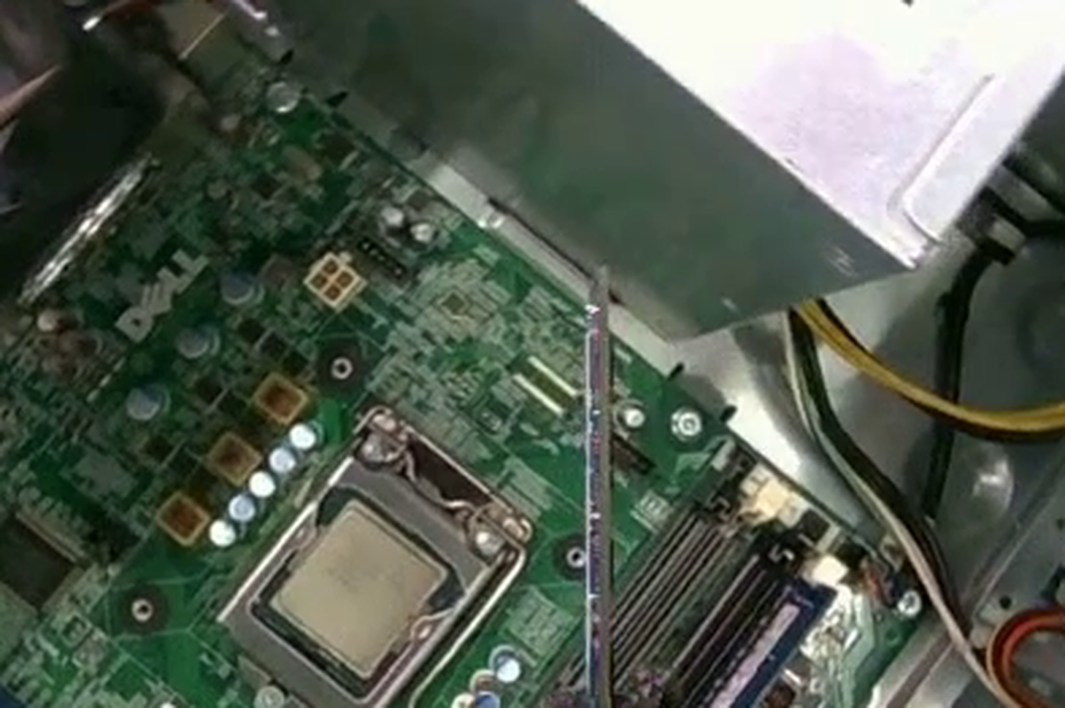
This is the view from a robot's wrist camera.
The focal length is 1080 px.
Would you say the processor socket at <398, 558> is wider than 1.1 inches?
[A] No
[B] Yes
[B]
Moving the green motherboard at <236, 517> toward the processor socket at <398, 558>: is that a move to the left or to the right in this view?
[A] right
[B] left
[A]
